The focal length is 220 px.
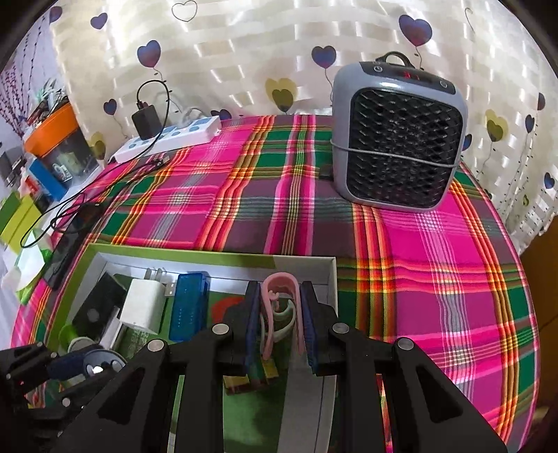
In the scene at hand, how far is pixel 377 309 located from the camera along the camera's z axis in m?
0.131

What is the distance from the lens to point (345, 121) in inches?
5.47

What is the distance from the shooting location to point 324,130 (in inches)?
12.33

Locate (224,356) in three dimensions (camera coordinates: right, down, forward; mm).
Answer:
(-19, 44, 66)

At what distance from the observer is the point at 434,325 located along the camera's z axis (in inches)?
4.49

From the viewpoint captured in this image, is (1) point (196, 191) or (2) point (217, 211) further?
(1) point (196, 191)

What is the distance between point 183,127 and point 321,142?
25.8 cm

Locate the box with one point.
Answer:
(83, 275)

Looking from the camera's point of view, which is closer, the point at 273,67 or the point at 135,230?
the point at 135,230

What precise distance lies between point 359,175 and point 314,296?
4.35 inches

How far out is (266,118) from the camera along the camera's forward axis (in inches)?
14.53

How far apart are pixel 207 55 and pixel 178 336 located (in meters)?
0.434

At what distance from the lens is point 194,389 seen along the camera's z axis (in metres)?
0.047

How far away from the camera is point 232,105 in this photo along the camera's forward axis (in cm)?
37.5

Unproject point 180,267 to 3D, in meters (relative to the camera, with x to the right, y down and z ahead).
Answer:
(-0.076, 0.026, 0.154)

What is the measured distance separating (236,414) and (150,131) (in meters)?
0.459

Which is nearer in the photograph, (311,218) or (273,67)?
(311,218)

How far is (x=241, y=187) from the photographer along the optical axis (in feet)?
0.758
